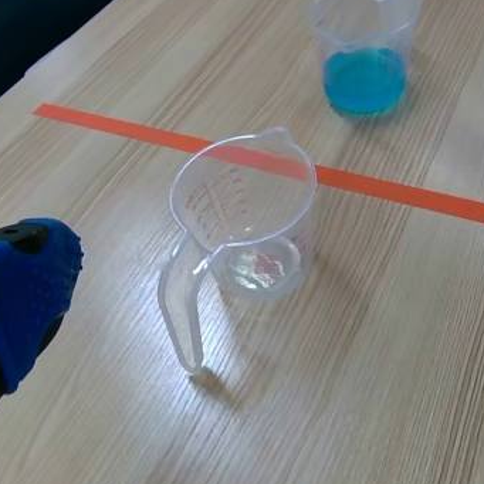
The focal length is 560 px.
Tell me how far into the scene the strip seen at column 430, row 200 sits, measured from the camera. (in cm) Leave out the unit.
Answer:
43.1
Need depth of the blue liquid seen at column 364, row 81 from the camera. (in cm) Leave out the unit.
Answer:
48.2
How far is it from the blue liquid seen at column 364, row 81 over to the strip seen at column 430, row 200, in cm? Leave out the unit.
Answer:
12.4
